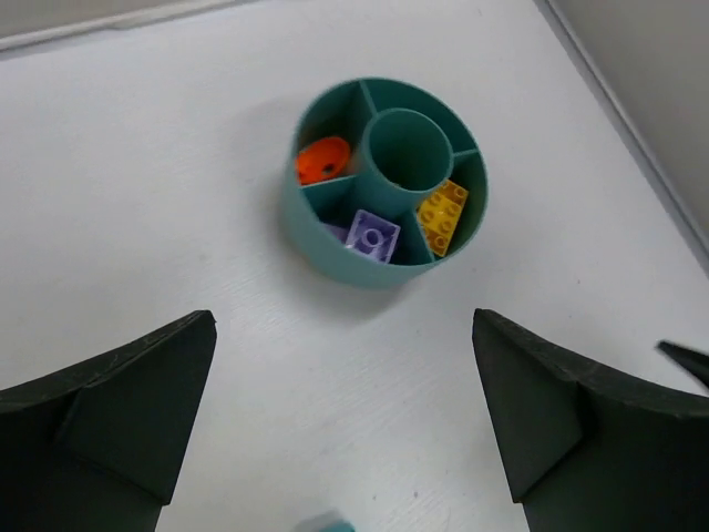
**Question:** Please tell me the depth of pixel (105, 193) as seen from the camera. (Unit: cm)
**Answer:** 34.4

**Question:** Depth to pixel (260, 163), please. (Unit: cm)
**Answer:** 39.0

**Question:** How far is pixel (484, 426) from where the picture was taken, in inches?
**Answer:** 15.2

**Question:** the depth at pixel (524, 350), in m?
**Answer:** 0.104

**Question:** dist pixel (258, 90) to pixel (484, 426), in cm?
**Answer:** 37.4

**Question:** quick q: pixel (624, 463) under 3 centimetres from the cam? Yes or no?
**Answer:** No.

